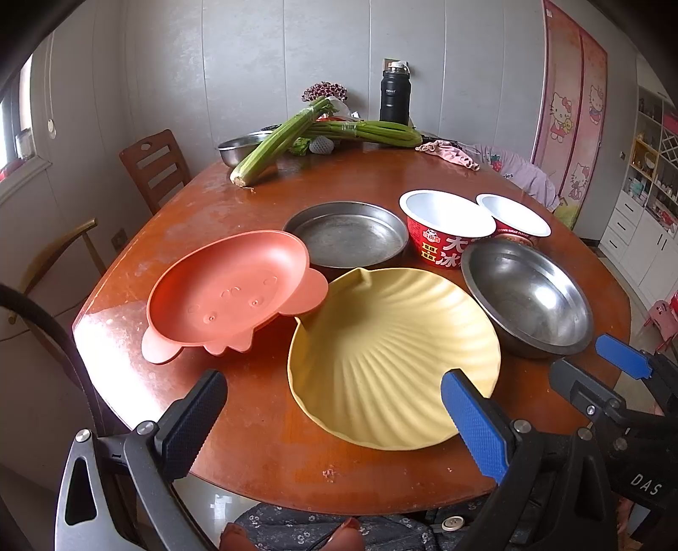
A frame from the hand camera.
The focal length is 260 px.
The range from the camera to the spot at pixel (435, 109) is 103.3 centimeters.
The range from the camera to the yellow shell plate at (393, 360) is 17.9 centimeters.
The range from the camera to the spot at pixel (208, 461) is 12.8 centimeters.
